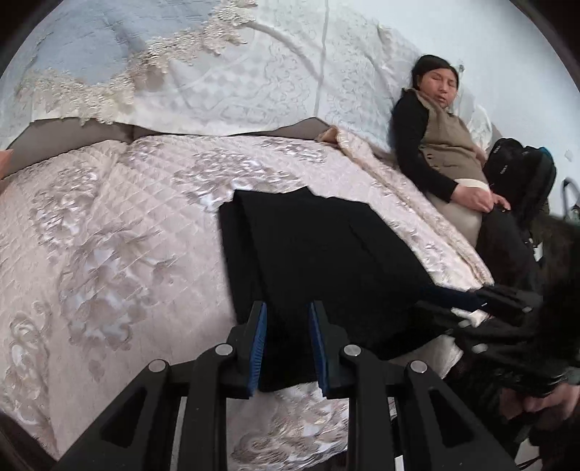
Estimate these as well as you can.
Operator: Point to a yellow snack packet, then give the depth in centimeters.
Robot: Can't see any yellow snack packet.
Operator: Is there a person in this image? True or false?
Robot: True.
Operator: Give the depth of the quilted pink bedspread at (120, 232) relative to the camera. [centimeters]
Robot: About 20.0 cm.
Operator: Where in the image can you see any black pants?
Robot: (319, 261)
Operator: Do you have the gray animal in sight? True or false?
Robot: False.
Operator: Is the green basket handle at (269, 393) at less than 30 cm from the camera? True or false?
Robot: Not in view.
